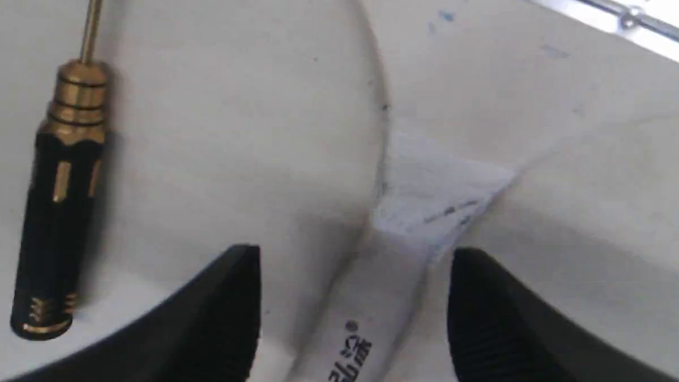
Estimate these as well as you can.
- How far back from the lens is the surface at (267, 131)? A rough figure will do. Reply in plain English.
- Close to 0.14m.
- Is the surface at (398, 205) less than 0.064m out from the lens?
- No
- Give me the range from the camera to the surface at (599, 229). A rough figure will do. Reply in plain English.
- The depth is 0.13m.
